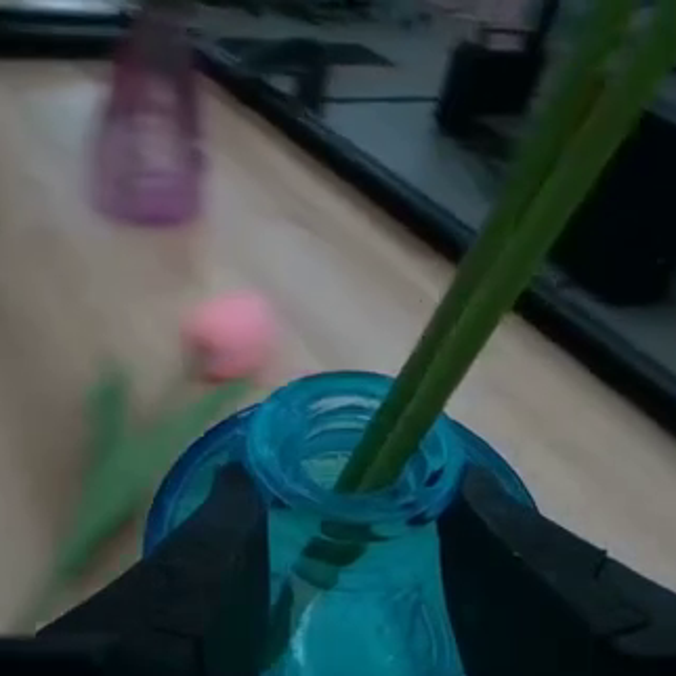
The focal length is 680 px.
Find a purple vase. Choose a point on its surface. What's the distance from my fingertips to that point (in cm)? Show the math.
Where the fingertips would meet: pixel (360, 497), depth ≈ 10.9 cm
Purple vase: pixel (150, 158), depth ≈ 36.3 cm
Ahead = object depth - fingertip depth = 36.3 - 10.9 = 25.4 cm
Right of the fingertips ≈ -8.8 cm
Down from the fingertips ≈ -13.8 cm
Straight-line distance = √(ahead² + right² + down²) = √(25.4² + (-8.8)² + (-13.8)²) = 30.2 cm
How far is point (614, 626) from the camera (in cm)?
6.1
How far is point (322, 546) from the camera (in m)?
0.09
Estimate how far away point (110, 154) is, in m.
0.36
